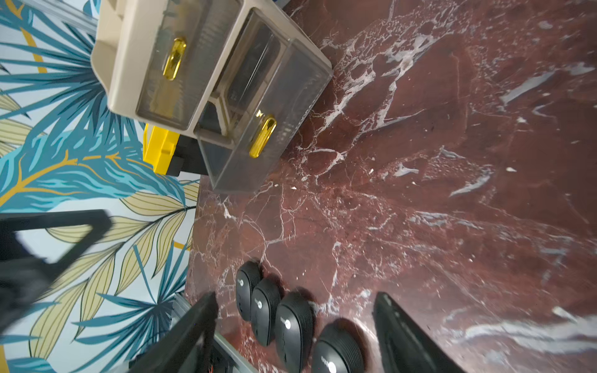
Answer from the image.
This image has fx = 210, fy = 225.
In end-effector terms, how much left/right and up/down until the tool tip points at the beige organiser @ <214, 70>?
Left: 0.105 m, up: 0.088 m
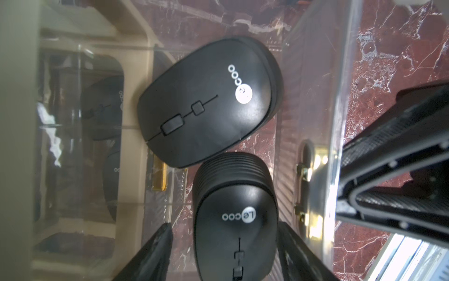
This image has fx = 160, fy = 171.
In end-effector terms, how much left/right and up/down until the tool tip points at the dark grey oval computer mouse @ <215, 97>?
Left: 0.004 m, up: 0.069 m
